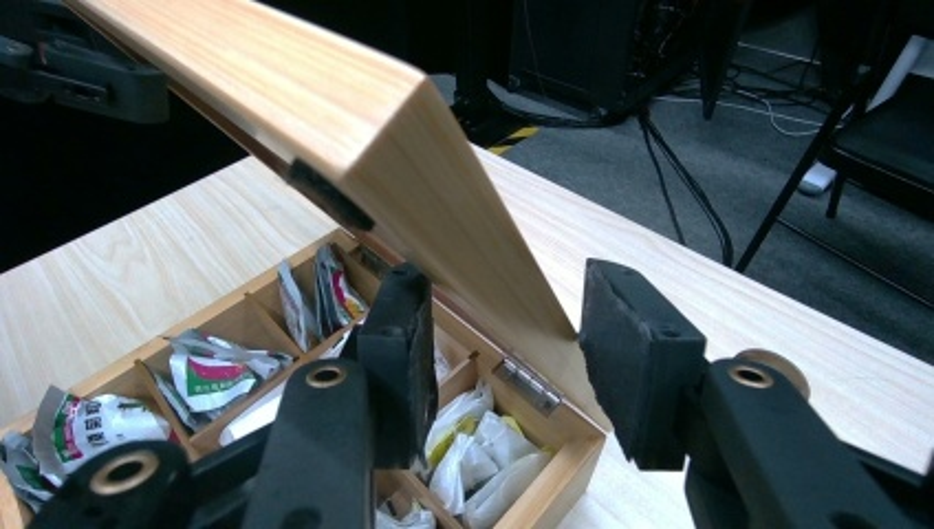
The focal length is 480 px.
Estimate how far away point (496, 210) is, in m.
0.068
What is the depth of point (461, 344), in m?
0.275
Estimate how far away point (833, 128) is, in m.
0.951
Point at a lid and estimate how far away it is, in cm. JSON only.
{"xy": [322, 104], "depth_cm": 5.1}
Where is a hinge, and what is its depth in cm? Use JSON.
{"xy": [514, 373], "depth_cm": 26.1}
